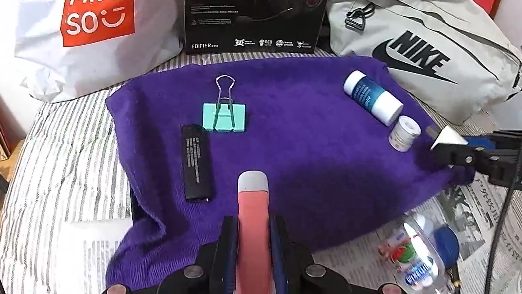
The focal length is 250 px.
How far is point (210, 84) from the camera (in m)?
0.27
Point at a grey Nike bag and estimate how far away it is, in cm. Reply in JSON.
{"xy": [419, 48], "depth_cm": 28.3}
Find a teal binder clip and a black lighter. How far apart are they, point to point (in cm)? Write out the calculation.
Teal binder clip: at (225, 117), depth ≈ 24.0 cm
Black lighter: at (196, 168), depth ≈ 20.1 cm
Gap across the image ≈ 5.2 cm
Depth gap = 24.0 - 20.1 = 3.9 cm
Total distance = √(gap across the image² + depth gap²) = √(5.2² + 3.9²) = 6.5 cm
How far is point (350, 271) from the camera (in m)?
0.17
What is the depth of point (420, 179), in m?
0.23
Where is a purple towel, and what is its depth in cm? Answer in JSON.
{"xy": [297, 170], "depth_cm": 22.2}
